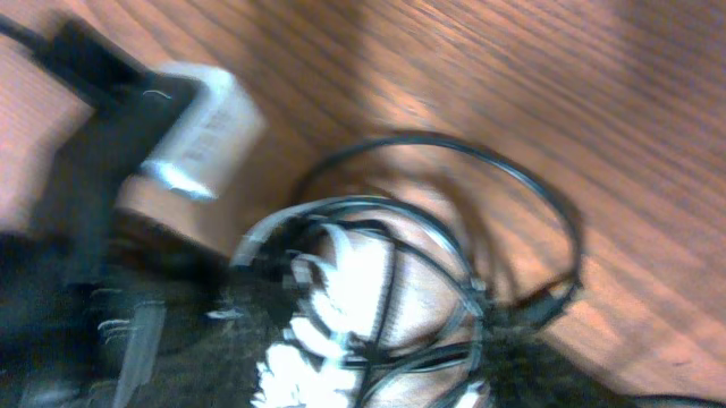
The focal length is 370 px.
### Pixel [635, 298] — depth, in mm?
Maybe 179 mm.

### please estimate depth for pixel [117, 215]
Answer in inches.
I'd say 4.3 in.

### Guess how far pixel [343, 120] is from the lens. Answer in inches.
Depth: 7.8 in.

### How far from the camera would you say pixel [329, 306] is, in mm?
Estimated at 210 mm.

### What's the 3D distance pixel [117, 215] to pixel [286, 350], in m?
It comes to 0.139 m.

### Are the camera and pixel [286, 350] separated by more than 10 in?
No.

